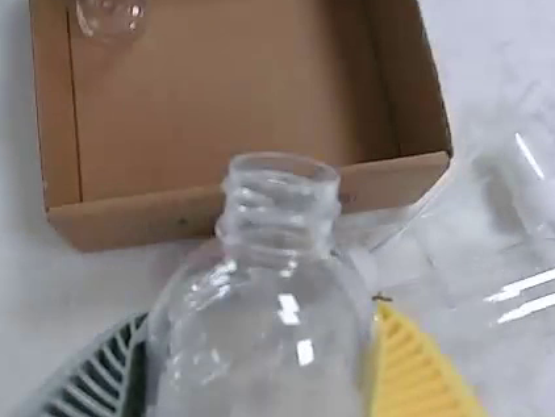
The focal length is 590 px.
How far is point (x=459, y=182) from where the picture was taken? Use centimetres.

28.7

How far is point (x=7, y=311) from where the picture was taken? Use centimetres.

25.5

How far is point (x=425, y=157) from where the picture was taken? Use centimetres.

23.5

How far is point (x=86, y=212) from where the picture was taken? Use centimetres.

22.0

